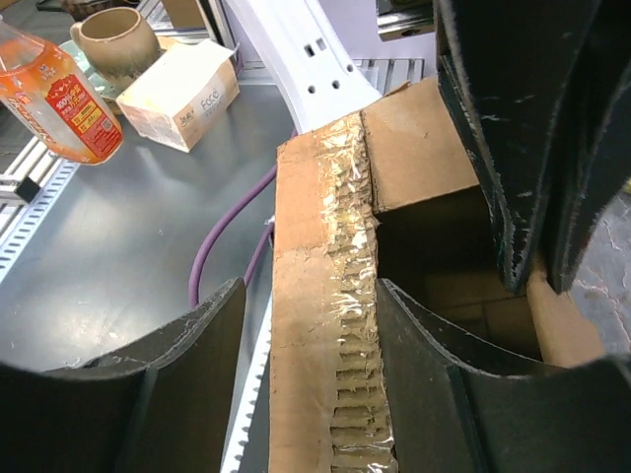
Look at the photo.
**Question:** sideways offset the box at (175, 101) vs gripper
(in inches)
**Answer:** 6.4 to the left

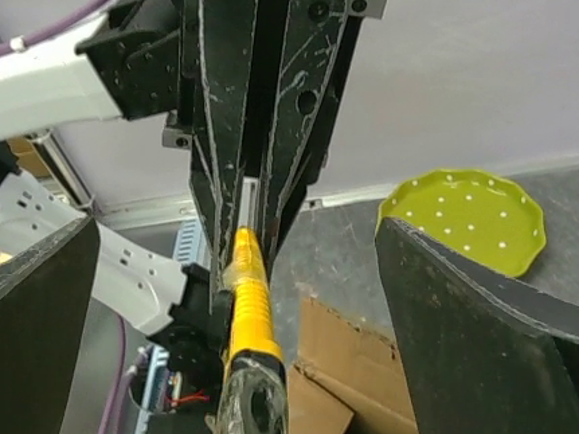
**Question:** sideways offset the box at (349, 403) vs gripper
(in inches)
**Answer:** 2.7 to the right

